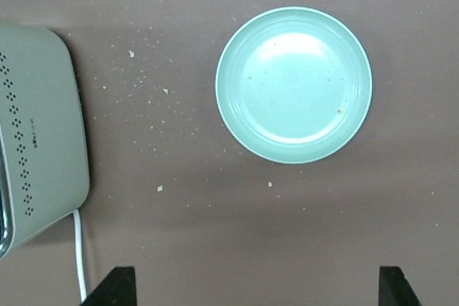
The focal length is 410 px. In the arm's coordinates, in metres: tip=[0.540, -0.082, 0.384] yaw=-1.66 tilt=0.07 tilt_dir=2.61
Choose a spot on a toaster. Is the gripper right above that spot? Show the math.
Toaster: pixel (16, 175)
Going straight down, the gripper lands at: (286, 122)
Offset right in the picture ≈ -0.257 m
Offset up in the picture ≈ -0.022 m
Picture right, in the arm's axes = (cos(yaw), sin(yaw)) = (cos(-1.66), sin(-1.66)) = (-0.089, -0.996)
Picture up, in the arm's axes = (-sin(yaw), cos(yaw)) = (0.996, -0.089)
Move = offset right × picture right + offset up × picture up = -0.257 × (-0.089, -0.996) + (-0.022) × (0.996, -0.089) = (0.001, 0.258) m
Target = tip + move = (0.540, -0.082) + (0.001, 0.258) = (0.541, 0.176) m
Distance to move = √(0.001² + 0.258²) = 0.258 m
Lined up (within 0.02 m)? 0.258 ≥ 0.02, so no
